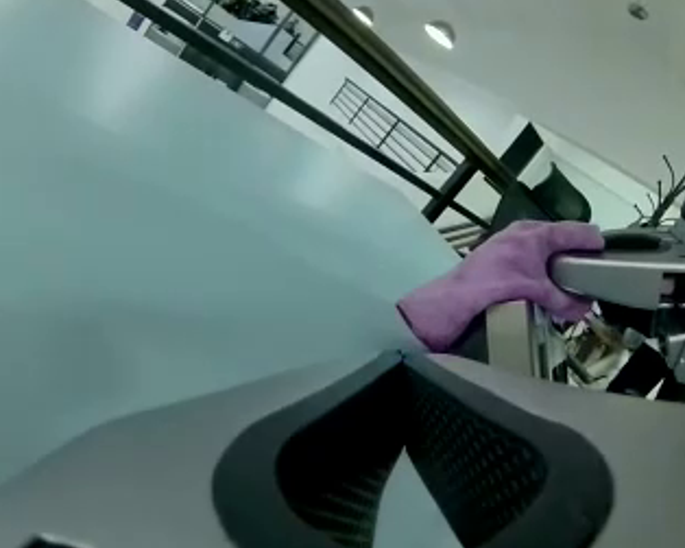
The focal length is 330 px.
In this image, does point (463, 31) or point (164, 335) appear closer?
point (164, 335)

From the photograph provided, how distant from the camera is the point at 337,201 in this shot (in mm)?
476

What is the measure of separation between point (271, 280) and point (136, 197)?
0.366 feet

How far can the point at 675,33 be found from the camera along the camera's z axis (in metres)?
1.60

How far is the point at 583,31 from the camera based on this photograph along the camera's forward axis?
2.56 metres

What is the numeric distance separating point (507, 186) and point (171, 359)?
112.0 cm

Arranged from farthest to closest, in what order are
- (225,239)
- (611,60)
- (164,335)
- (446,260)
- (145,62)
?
1. (611,60)
2. (446,260)
3. (145,62)
4. (225,239)
5. (164,335)

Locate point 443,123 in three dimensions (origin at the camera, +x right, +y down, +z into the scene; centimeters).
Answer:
(29.3, -43.9, 86.3)

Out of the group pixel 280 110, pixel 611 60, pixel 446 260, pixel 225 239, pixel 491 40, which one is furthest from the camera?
pixel 280 110

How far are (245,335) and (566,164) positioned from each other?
19.960 ft

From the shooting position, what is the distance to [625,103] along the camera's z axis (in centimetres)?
271.5

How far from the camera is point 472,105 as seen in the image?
484.3 centimetres

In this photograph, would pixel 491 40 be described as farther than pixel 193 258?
Yes

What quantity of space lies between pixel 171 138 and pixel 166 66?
234 mm

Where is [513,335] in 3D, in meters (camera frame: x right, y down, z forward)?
(0.110, 0.045, 0.203)

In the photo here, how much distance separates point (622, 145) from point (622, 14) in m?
1.57

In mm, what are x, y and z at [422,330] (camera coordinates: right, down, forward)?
(58, 44, 248)

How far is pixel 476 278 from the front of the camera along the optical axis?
228 millimetres

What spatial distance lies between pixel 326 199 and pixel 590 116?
453.4 cm

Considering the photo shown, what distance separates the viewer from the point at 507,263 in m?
0.22

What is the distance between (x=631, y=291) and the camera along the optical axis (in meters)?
0.17

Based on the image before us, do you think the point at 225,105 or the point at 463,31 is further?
the point at 463,31

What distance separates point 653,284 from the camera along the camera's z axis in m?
0.16
